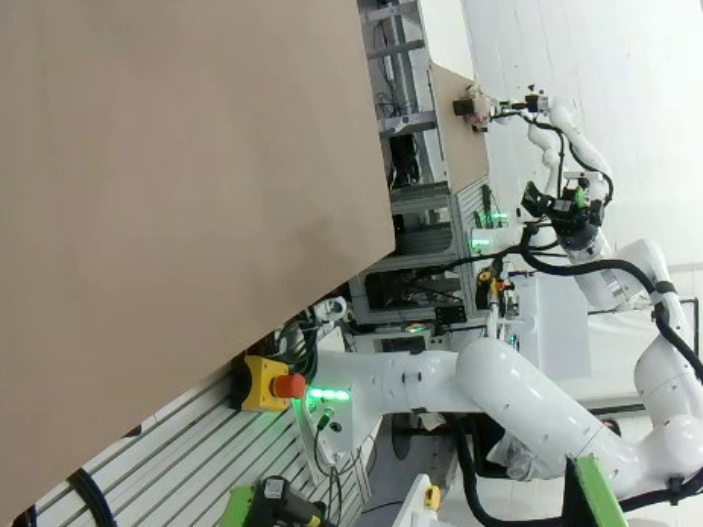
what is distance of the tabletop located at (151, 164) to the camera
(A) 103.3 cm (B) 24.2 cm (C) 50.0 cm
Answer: C
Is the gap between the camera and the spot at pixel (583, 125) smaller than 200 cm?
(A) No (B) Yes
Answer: A
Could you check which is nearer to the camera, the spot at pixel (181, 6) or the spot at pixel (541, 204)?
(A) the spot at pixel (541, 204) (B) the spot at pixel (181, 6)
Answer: B
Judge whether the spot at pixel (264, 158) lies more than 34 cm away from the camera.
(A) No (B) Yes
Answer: B
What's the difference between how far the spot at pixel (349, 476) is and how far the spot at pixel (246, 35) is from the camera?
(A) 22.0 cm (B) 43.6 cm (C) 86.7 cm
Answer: B
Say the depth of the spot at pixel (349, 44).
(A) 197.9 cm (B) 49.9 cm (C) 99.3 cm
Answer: C
